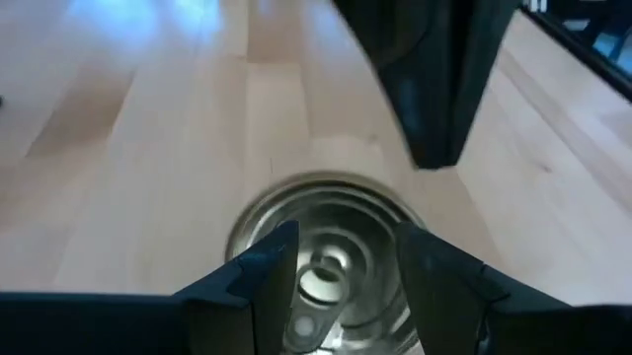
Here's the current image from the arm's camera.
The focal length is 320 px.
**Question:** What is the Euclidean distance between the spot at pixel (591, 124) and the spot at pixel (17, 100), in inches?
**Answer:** 17.4 inches.

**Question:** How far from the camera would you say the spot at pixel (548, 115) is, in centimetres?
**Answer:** 25.3 centimetres.

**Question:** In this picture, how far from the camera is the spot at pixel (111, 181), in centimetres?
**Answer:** 19.6 centimetres.

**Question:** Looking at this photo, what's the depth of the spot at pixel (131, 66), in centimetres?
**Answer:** 27.3 centimetres.

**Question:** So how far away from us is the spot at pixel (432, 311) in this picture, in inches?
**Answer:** 3.2 inches.

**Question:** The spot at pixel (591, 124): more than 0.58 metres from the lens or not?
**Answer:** No.

